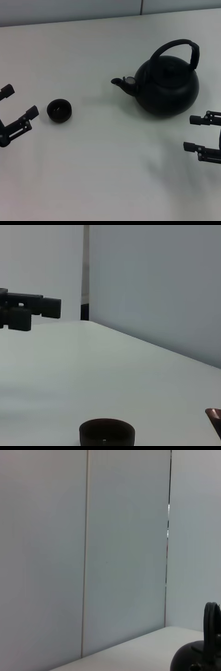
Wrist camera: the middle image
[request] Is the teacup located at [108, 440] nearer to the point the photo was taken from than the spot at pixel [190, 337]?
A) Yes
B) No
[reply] A
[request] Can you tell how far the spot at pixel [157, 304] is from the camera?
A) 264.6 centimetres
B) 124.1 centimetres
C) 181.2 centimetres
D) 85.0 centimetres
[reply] D
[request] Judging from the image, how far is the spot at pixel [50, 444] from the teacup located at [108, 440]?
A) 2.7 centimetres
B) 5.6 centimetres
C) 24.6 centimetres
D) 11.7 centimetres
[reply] B
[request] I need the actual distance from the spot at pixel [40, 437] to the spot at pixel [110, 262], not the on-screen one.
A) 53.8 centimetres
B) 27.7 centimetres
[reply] A
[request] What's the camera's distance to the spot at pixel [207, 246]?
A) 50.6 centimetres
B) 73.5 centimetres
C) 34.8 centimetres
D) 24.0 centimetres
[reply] B
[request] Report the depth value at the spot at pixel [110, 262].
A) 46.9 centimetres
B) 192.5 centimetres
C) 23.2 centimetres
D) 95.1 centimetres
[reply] D
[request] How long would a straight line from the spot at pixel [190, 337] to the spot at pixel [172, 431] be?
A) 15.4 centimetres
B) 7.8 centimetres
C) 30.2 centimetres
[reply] C
